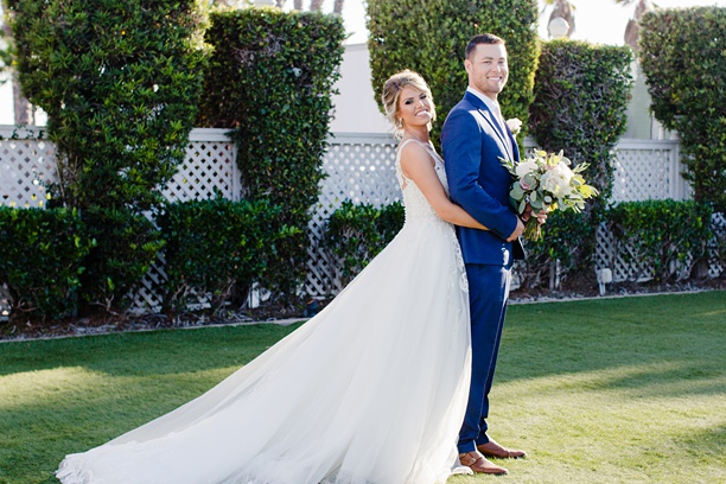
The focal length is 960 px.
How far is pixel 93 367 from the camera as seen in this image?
6.95m

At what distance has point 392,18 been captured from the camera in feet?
33.4

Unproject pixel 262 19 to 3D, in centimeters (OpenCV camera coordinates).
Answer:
(-95, -211, 909)

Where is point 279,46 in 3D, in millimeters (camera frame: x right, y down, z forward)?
(-796, -1863, 9153)

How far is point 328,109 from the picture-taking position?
372 inches

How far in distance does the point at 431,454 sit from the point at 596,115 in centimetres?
754

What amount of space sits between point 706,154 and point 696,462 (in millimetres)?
7824

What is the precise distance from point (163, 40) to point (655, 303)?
5.76 metres

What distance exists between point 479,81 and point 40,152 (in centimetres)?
538

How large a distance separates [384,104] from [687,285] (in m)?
8.16

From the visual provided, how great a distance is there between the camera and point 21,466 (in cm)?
456

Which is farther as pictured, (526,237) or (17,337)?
(17,337)

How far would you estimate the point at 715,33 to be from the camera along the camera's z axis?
1132cm

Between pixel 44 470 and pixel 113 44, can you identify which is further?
pixel 113 44

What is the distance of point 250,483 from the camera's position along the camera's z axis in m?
4.07

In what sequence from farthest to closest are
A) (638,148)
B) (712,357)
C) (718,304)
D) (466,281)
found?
(638,148)
(718,304)
(712,357)
(466,281)

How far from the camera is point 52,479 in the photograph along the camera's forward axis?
172 inches

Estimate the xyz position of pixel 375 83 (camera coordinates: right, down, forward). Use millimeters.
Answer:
(137, -1727, 10409)

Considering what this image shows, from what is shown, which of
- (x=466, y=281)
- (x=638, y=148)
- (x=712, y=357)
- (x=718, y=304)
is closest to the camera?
(x=466, y=281)

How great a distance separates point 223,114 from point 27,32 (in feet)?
6.82

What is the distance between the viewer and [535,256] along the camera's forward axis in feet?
35.1

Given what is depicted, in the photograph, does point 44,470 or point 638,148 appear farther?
point 638,148

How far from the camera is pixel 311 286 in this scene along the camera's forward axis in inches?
394
